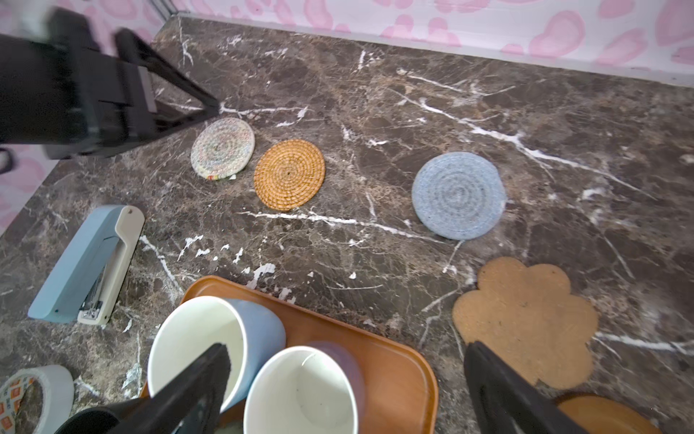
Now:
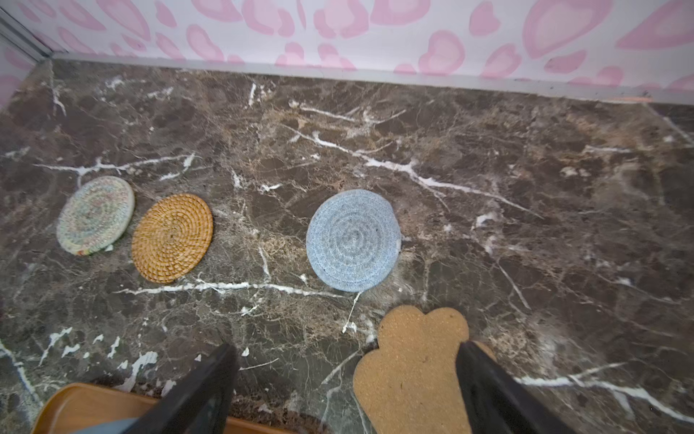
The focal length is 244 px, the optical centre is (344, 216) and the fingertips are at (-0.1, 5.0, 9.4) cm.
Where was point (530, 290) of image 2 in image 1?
[636, 262]
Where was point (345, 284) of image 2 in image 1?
[449, 232]
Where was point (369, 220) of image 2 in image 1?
[474, 180]
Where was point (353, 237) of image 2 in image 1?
[458, 193]
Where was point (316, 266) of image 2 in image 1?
[422, 213]
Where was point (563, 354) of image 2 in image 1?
[667, 323]
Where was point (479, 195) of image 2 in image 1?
[587, 171]
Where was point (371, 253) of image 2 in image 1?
[475, 208]
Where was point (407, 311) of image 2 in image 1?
[509, 262]
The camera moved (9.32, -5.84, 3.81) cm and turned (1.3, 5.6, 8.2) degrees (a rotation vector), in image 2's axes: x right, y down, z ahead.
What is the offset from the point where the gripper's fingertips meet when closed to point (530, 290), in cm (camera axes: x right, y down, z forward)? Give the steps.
In image 1: (636, 262)
Lens distortion: small
With the camera's turn undone = (636, 262) rotated by (-1.3, -5.6, -8.2) degrees = (588, 226)
Disparity in y = 226 - 290 = -64 px
Pixels from centre = 226 - 216 = 10 px
Depth = (focal length * move down - pixels from centre * move ahead) / disparity = (244 * (-5.84) - 10 * 3.81) / (-64) = (-1424.96 - 38.1) / (-64) = -1463.06 / (-64) = 22.9 cm
Right of the camera ≈ 17.5 cm
Down from the camera ≈ 6.4 cm
From the fingertips = (right, down, depth) - fingertips = (17.5, 6.4, 22.9) - (-0.1, 5.0, 9.4) = (17.6, 1.4, 13.5) cm
Between the fingers? no
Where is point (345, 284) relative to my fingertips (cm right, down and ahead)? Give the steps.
In image 1: (449, 232)
Lens distortion: small
With the camera's turn undone = (449, 232) rotated by (-1.3, -5.6, -8.2) degrees = (423, 224)
Disparity in x = 423 - 345 = 78 px
Pixels from centre = 423 - 344 = 79 px
Depth = (focal length * move right - pixels from centre * move ahead) / disparity = (244 * 9.32 - 79 * 3.81) / 78 = (2274.08 - 300.99) / 78 = 1973.09 / 78 = 25.3 cm
Right of the camera ≈ 0.1 cm
Down from the camera ≈ 6.6 cm
From the fingertips = (right, down, depth) - fingertips = (0.1, 6.6, 25.3) - (-0.1, 5.0, 9.4) = (0.2, 1.6, 15.9) cm
Between the fingers? no
